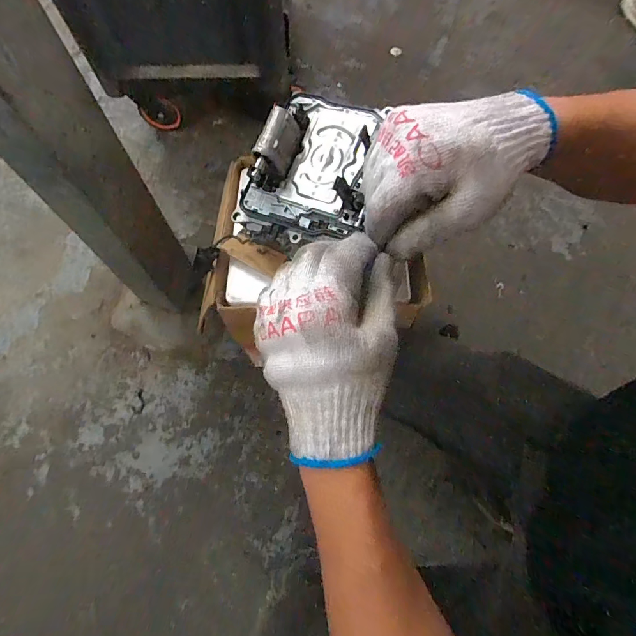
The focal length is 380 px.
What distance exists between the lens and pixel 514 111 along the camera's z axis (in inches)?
9.01

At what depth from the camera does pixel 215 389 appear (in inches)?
32.42

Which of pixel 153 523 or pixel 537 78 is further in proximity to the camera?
pixel 537 78

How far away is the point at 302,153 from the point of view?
0.493 meters

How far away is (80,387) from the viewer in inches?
32.03

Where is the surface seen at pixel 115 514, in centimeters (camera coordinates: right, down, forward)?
(-37.9, 36.8, 71.0)

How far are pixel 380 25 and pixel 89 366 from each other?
156.8 centimetres

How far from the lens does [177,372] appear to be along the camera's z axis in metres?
0.828

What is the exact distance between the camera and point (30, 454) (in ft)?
2.544

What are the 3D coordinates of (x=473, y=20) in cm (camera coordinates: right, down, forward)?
(59.0, -113.0, 143.5)

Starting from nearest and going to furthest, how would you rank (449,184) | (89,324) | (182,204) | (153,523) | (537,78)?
(449,184)
(153,523)
(89,324)
(182,204)
(537,78)

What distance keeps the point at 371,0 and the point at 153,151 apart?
106.6 centimetres

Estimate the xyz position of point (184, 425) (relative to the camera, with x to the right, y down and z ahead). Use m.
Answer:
(-0.275, 0.222, 0.782)

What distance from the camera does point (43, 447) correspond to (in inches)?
30.57

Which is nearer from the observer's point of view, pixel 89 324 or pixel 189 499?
pixel 189 499

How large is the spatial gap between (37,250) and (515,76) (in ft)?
4.990

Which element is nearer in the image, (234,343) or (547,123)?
(547,123)

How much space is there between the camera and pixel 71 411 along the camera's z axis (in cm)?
79.7

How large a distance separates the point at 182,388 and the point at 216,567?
1.130 ft

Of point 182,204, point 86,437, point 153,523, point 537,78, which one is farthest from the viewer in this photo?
point 537,78

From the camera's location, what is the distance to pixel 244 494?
2.482 ft

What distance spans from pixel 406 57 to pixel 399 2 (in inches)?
15.22

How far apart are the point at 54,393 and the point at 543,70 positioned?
1684mm
